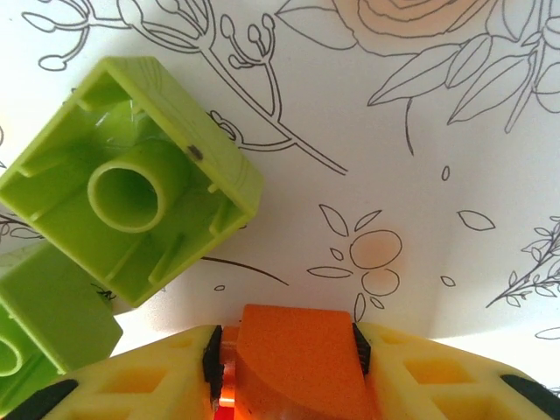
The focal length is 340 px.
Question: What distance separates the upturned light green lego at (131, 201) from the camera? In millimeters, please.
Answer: 62 mm

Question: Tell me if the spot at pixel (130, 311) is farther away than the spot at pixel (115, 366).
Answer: yes

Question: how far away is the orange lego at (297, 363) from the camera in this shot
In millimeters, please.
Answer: 77 mm

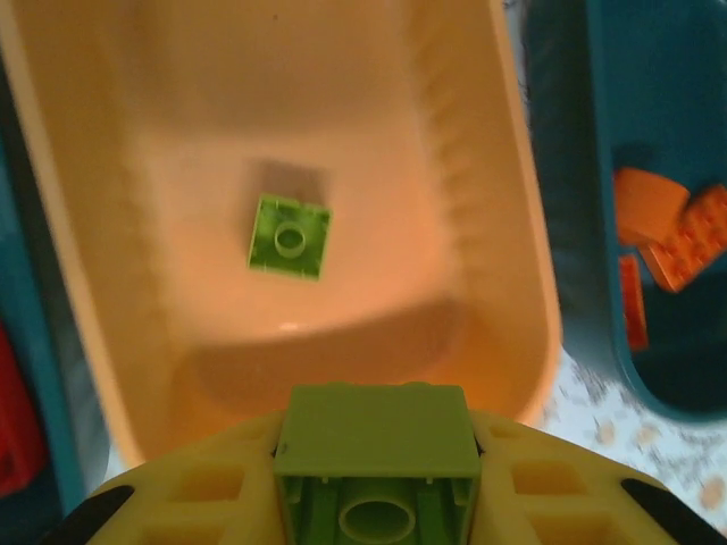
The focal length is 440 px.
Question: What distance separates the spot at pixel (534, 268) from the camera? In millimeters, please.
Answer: 173 mm

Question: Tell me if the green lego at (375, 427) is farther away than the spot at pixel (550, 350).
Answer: no

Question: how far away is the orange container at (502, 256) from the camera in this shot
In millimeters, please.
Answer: 190 mm

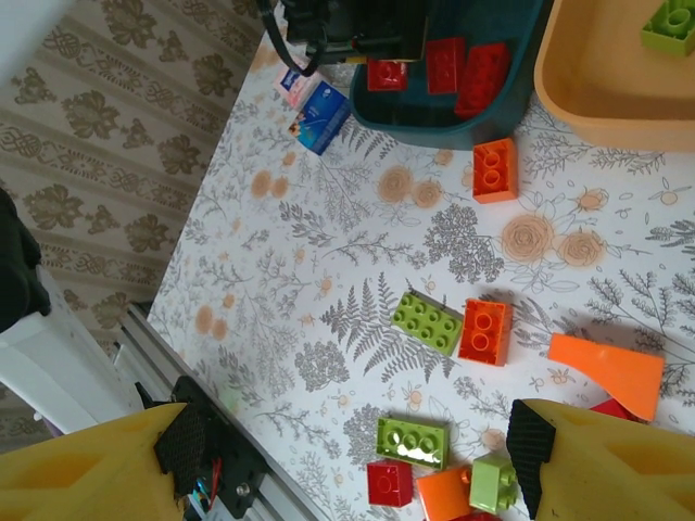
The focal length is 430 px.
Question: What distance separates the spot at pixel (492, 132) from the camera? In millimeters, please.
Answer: 350 mm

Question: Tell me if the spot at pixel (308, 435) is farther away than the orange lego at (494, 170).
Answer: yes

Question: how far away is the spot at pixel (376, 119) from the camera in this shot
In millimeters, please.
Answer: 420 mm

